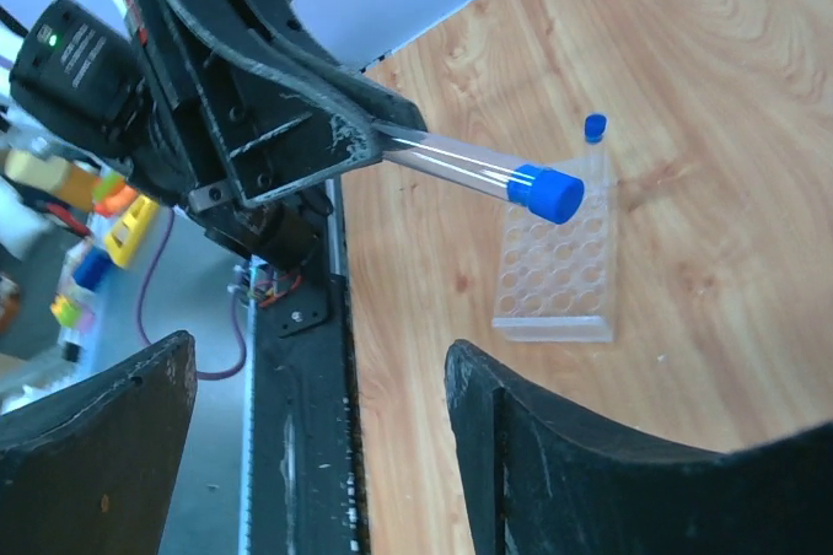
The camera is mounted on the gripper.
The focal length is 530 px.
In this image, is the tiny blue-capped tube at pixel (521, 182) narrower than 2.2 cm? Yes
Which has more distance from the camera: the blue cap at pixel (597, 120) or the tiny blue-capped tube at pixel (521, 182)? I think the blue cap.
